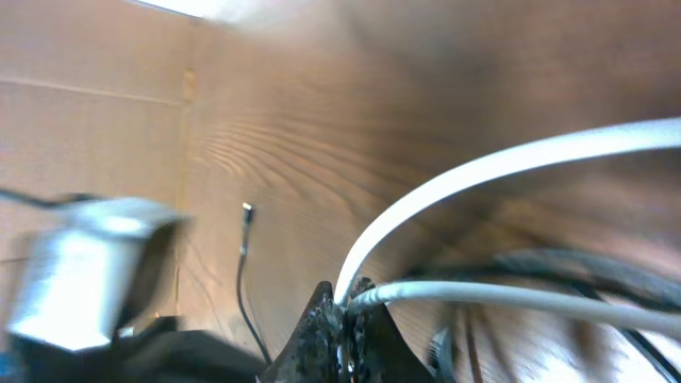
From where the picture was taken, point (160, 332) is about 15.9 centimetres away.
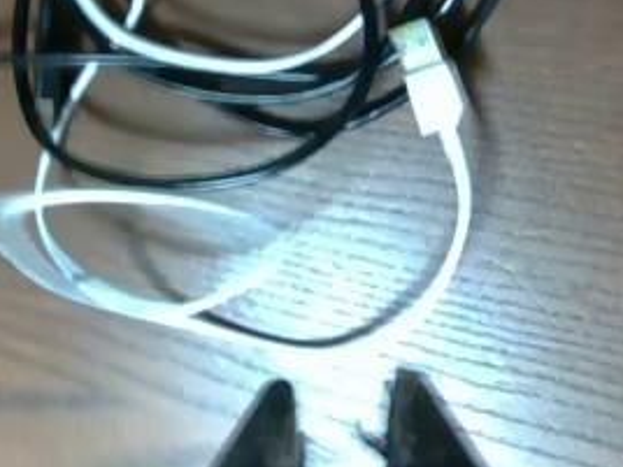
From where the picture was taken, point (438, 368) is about 23.2 centimetres away.
